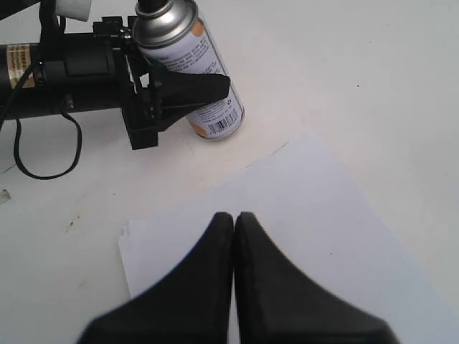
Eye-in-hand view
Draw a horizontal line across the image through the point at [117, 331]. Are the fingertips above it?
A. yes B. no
A

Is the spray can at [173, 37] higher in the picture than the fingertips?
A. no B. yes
B

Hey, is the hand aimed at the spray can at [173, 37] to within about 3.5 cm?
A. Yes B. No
B

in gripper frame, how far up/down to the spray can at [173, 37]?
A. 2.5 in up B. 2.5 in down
A

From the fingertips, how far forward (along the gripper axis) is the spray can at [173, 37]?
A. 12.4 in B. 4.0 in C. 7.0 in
C

